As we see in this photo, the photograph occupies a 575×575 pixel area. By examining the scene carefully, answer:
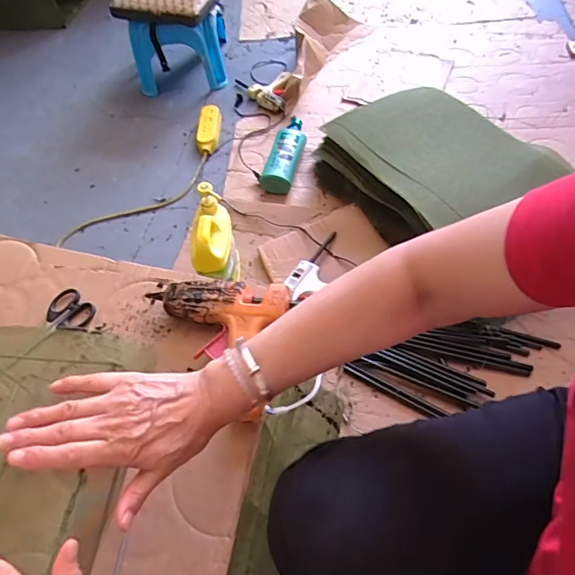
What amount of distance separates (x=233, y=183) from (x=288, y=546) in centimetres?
99.6

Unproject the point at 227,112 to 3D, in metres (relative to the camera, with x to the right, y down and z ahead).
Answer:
(-0.187, -0.550, 1.390)

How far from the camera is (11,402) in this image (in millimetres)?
544

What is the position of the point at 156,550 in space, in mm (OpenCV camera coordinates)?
(-127, 253, 455)

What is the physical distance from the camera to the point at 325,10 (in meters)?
1.43

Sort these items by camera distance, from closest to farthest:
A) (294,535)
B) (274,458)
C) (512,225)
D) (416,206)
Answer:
(512,225) < (294,535) < (274,458) < (416,206)

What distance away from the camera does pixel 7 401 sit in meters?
0.54

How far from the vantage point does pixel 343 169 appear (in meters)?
1.06

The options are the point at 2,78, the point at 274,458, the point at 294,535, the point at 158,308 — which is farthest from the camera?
the point at 2,78

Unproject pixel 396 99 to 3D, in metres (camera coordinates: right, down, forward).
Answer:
(0.277, -0.477, 1.119)

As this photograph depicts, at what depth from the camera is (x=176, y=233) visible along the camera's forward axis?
1129 millimetres

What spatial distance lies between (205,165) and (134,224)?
0.27 meters

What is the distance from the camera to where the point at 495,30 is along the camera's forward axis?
1.52 metres

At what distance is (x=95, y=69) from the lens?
162.5 cm

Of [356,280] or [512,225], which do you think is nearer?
[512,225]

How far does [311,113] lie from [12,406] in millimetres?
1111

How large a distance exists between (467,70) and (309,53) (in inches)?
19.77

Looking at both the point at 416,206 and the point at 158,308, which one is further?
the point at 416,206

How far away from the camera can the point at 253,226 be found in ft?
3.60

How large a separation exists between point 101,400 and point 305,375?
17.4 cm

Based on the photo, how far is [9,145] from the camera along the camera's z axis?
1.35 meters

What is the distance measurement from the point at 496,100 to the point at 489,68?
0.18 m

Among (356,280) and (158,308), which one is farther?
(158,308)
